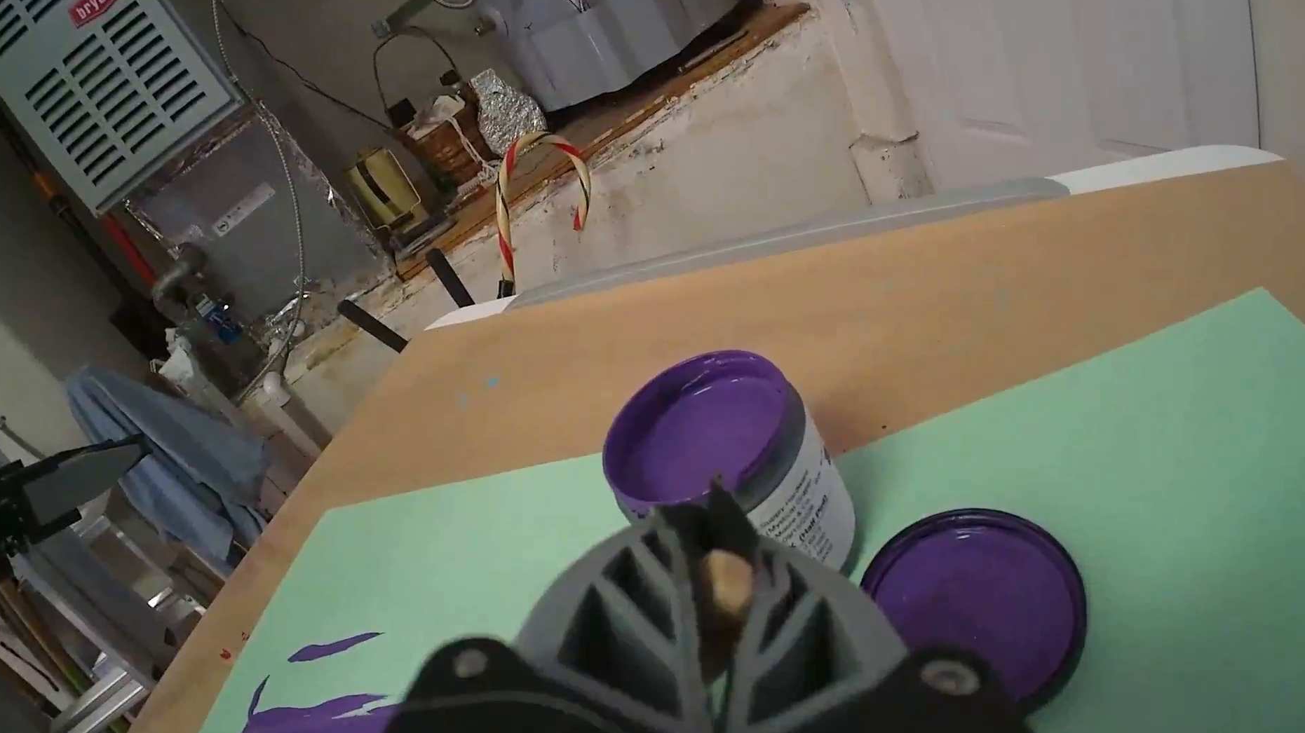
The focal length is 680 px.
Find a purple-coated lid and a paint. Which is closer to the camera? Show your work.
Purple-coated lid: pixel (977, 580), depth ≈ 21.7 cm
Paint: pixel (722, 416), depth ≈ 24.2 cm
Comparison: 21.7 < 24.2
Closer: purple-coated lid
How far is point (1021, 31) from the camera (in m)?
1.180
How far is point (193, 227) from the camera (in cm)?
132.0
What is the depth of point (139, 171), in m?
1.110
